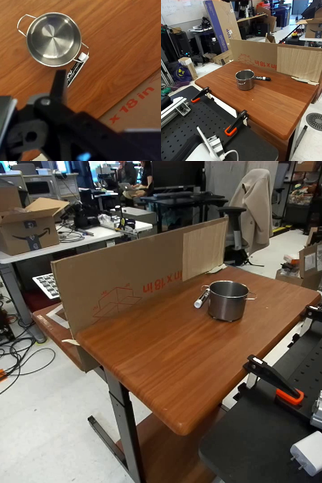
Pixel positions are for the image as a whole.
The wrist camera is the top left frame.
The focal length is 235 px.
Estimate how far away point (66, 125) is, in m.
0.090
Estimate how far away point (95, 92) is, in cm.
49.9
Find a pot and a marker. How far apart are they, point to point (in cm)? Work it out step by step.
Pot: pixel (54, 38), depth ≈ 46.7 cm
Marker: pixel (76, 71), depth ≈ 48.0 cm
Difference in the image plane ≈ 8.0 cm
Depth difference = 48.0 − 46.7 = 1.3 cm
Straight-line distance = √(difference in the image plane² + depth difference²) = √(8.0² + 1.3²) = 8.1 cm
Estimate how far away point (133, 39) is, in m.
0.498
